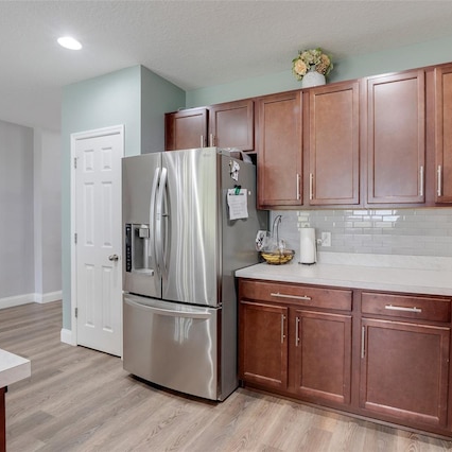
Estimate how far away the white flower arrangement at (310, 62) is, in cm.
248.0
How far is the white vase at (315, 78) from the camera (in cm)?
248.0
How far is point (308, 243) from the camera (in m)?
2.553
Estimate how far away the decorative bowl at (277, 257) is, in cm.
255.7
